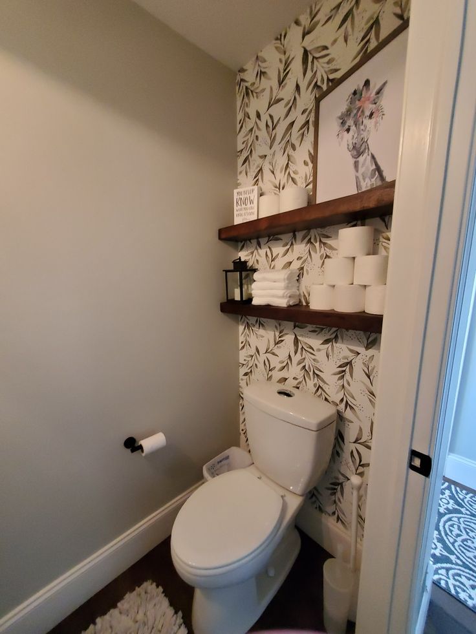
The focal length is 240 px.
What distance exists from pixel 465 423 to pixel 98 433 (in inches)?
86.5

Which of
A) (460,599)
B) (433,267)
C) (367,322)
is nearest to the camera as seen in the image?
(433,267)

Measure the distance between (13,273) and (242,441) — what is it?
1.51m

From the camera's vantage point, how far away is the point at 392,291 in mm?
581

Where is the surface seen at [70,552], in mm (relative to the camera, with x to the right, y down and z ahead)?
(-710, 999, 1025)

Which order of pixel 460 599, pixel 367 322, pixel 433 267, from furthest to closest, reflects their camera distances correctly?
pixel 460 599
pixel 367 322
pixel 433 267

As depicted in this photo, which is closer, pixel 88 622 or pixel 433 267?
pixel 433 267

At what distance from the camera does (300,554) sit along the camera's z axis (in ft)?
4.07

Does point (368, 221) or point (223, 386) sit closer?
point (368, 221)

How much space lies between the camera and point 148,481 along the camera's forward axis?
1.24 m

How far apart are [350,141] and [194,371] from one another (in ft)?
4.19

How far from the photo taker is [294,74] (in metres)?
1.12

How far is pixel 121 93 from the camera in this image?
99 centimetres

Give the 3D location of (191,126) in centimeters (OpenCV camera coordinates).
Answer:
(-23, -94, 120)

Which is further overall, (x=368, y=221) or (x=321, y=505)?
(x=321, y=505)

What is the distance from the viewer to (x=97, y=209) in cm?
97

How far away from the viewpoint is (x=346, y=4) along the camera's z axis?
3.02 ft

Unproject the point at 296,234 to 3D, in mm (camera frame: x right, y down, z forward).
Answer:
(291, -412, 1201)

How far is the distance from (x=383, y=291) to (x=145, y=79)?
4.32ft

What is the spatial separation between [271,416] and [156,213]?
1081 mm

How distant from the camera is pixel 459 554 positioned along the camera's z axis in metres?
1.20

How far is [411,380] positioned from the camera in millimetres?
566

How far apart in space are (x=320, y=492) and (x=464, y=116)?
1.52 m
